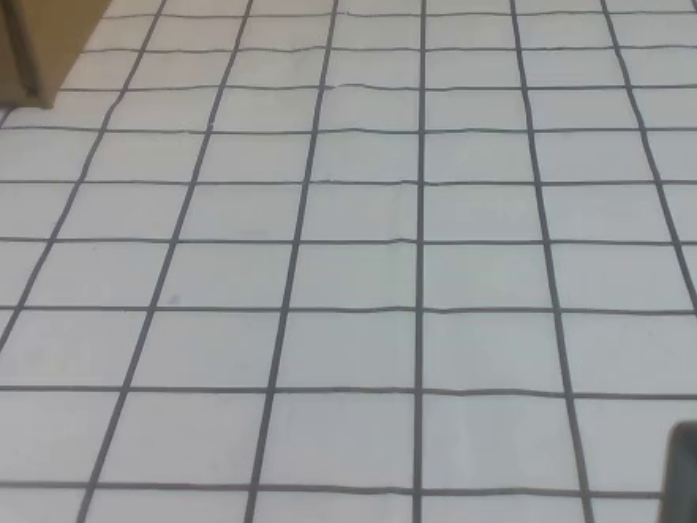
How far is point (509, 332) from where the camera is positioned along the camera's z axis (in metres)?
0.319

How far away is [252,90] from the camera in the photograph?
45.7 centimetres

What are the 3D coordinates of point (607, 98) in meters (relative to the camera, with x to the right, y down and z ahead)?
(0.117, -0.073, 0.434)

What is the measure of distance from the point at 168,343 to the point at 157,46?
0.739 ft

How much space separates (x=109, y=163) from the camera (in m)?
0.414

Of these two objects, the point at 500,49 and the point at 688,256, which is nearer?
the point at 688,256

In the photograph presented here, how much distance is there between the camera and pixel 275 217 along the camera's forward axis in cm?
37.7

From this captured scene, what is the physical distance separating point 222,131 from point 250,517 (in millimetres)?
210

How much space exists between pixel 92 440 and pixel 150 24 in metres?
0.290

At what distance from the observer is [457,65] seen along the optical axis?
1.530ft

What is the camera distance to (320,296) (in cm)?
33.9

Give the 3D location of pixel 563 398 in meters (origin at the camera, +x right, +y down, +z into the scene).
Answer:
(0.067, 0.043, 0.294)

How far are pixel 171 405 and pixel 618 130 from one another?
22.9 cm

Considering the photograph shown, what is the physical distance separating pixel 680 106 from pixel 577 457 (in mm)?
211

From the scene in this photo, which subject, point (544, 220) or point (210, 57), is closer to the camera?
point (544, 220)

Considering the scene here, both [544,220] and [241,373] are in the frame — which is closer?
[241,373]

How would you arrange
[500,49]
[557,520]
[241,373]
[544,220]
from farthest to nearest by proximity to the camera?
[500,49] → [544,220] → [241,373] → [557,520]

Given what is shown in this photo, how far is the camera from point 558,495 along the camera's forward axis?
266 millimetres

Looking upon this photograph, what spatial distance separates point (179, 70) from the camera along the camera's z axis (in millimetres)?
477

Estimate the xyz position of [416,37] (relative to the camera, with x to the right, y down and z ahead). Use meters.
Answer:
(0.035, -0.114, 0.491)

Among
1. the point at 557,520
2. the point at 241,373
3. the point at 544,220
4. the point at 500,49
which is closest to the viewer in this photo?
the point at 557,520

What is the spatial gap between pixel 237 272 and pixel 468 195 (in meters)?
0.099

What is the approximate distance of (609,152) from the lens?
400 mm
